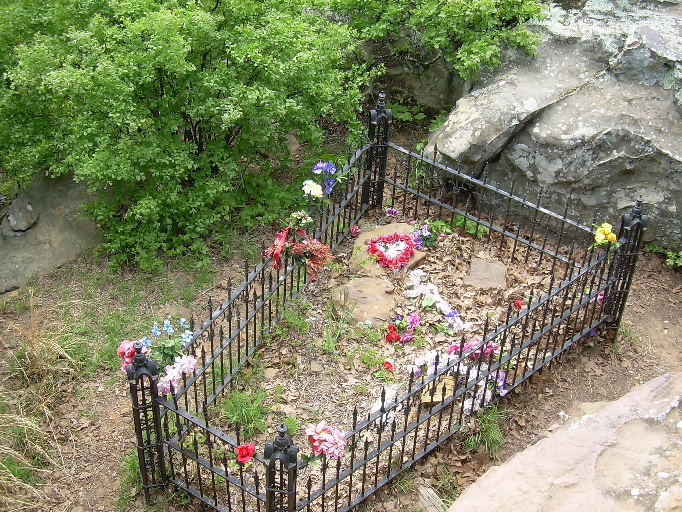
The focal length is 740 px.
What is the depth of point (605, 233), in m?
6.043
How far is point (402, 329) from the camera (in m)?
6.355
